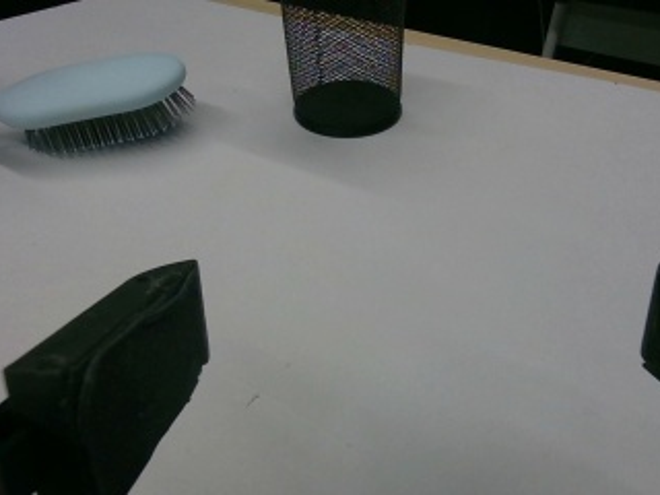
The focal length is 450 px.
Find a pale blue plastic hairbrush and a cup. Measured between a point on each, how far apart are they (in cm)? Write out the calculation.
Pale blue plastic hairbrush: at (108, 102), depth ≈ 27.9 cm
Cup: at (345, 34), depth ≈ 27.2 cm
Difference in the image plane ≈ 15.5 cm
Depth difference = 27.9 - 27.2 = 0.7 cm
Distance = √(difference in the image plane² + depth difference²) = √(15.5² + 0.7²) = 15.5 cm
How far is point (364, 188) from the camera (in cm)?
27.8
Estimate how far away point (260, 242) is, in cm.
24.2
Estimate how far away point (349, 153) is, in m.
0.307
